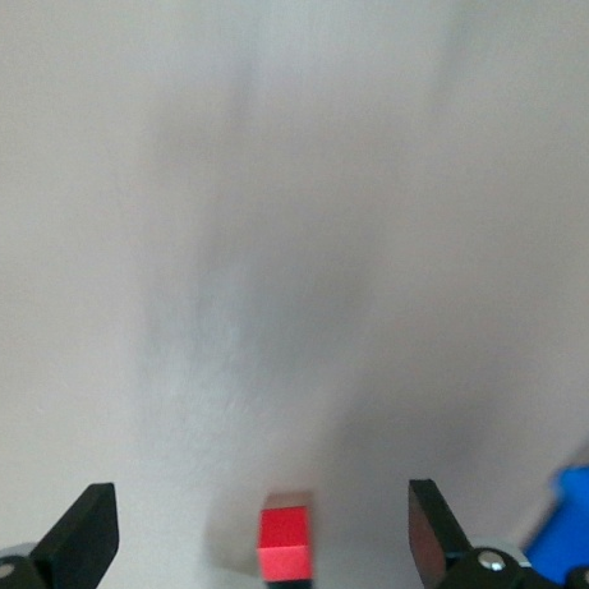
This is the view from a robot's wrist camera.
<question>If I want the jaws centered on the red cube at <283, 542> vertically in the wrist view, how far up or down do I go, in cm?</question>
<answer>13.3 cm down</answer>
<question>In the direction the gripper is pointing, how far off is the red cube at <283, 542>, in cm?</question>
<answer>~18.2 cm</answer>
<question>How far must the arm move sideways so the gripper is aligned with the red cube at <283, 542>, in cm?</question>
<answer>0.3 cm right</answer>
